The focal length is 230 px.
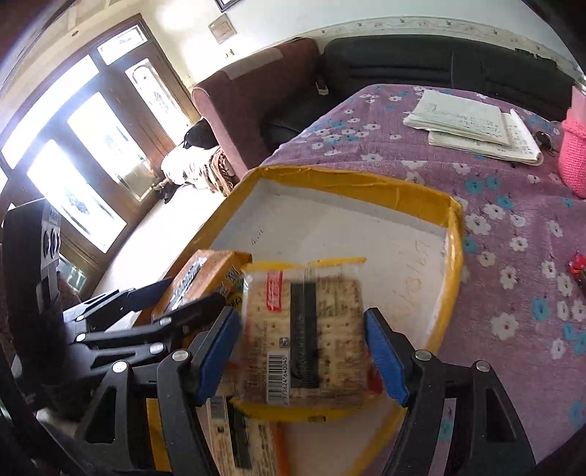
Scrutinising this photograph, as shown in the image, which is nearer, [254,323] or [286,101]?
[254,323]

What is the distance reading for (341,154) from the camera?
0.27 meters

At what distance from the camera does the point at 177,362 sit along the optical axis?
66 millimetres

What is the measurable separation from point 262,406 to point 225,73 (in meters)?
1.28

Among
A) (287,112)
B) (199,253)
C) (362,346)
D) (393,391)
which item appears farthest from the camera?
(287,112)

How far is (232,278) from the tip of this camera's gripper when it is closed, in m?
0.06

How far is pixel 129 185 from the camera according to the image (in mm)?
2166

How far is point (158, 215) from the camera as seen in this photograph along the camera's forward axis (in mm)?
2219

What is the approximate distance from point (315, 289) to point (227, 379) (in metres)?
0.10

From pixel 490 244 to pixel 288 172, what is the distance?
0.709 ft

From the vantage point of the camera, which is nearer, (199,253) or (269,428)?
(269,428)

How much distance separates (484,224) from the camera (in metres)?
0.15

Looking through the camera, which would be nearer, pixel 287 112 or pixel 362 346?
pixel 362 346

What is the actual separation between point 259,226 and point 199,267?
3.75 inches

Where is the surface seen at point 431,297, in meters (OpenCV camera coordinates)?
(0.099, 0.034, 0.144)

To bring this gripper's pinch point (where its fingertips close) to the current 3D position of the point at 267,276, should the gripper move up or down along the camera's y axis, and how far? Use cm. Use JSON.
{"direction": "up", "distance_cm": 2.3}

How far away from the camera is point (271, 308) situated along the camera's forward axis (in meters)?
0.11

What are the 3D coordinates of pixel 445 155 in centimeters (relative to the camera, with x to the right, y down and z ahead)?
(17.8, -11.7, 21.3)

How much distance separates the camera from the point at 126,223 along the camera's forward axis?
7.461 ft

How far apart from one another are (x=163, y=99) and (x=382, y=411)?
333.5 centimetres

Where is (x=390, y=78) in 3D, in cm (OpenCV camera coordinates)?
(50.9, -95.6, 89.2)

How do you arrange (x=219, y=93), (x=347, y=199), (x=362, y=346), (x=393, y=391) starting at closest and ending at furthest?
1. (x=393, y=391)
2. (x=362, y=346)
3. (x=347, y=199)
4. (x=219, y=93)

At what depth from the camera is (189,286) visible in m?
0.16

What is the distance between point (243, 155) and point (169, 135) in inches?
80.93

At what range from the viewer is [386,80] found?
90.9cm

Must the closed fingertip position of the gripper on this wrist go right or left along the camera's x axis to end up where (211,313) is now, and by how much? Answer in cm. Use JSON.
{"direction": "left", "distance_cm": 5.9}

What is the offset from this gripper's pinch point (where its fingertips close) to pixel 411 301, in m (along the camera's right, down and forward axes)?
(0.082, 0.000, 0.020)
